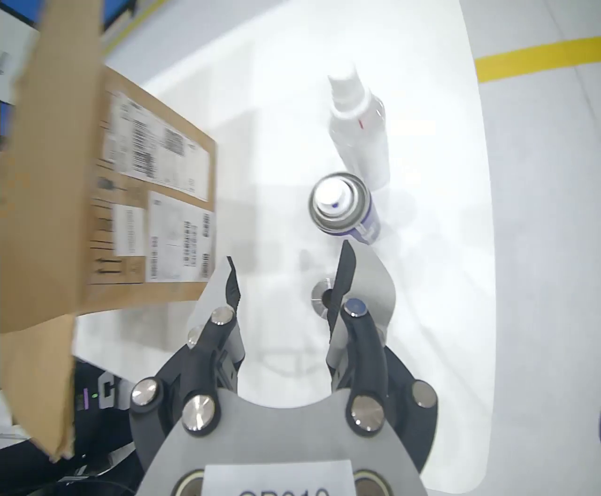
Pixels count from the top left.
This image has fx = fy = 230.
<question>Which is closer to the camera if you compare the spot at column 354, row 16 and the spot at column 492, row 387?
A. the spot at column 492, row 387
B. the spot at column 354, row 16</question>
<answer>A</answer>
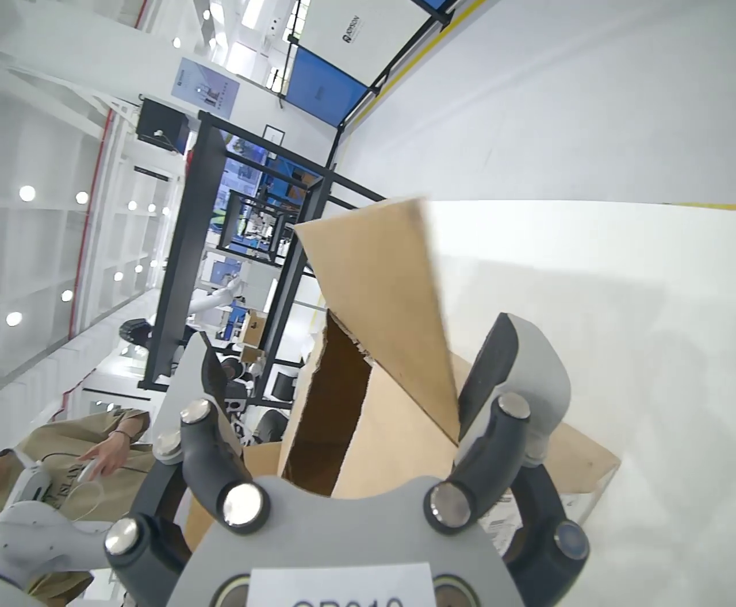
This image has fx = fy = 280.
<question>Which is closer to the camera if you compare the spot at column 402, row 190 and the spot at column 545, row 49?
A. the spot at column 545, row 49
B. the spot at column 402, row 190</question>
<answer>A</answer>
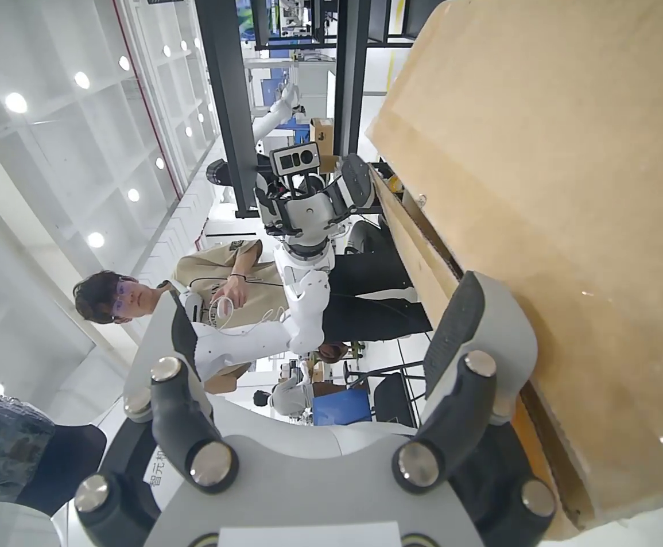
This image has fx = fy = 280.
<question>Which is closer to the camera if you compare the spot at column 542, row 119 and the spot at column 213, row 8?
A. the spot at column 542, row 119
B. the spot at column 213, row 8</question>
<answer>A</answer>
